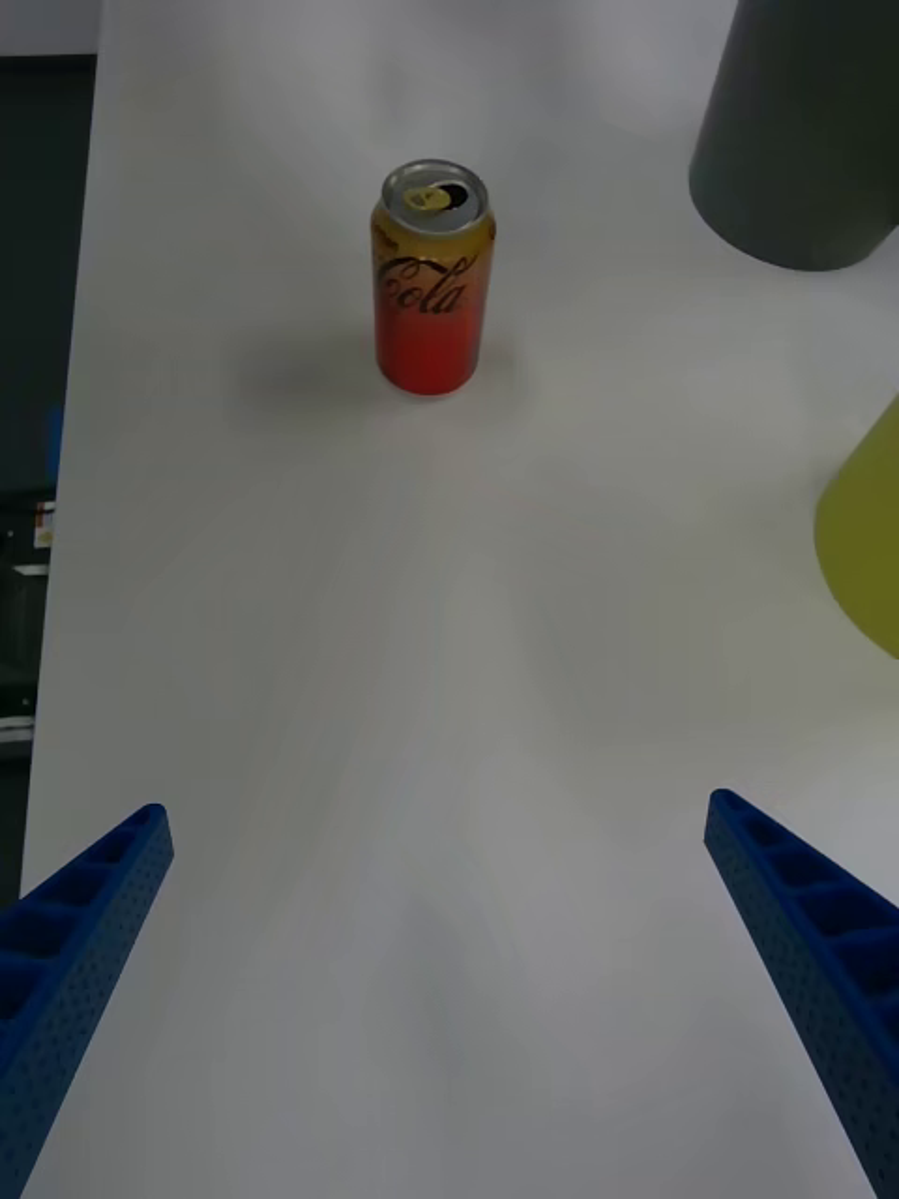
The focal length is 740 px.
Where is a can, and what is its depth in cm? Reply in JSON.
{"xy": [433, 278], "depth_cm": 37.3}
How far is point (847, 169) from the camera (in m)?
0.459
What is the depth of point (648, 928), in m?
0.345
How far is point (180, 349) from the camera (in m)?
0.455
